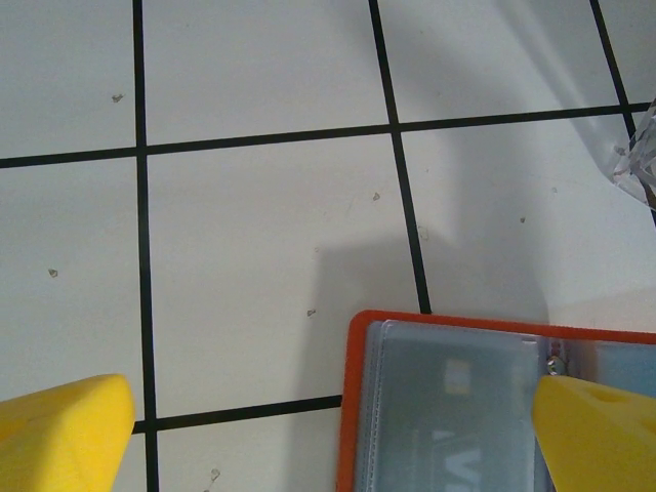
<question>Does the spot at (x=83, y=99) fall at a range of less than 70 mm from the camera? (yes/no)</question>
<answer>no</answer>
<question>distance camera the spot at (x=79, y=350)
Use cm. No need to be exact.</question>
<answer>Approximately 14 cm.</answer>
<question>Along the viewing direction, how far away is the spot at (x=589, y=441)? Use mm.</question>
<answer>I'd estimate 75 mm.</answer>
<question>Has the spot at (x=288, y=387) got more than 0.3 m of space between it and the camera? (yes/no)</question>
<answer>no</answer>
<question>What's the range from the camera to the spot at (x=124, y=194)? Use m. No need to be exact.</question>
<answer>0.15 m from the camera.</answer>
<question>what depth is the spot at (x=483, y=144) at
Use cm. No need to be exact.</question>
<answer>About 16 cm from the camera.</answer>
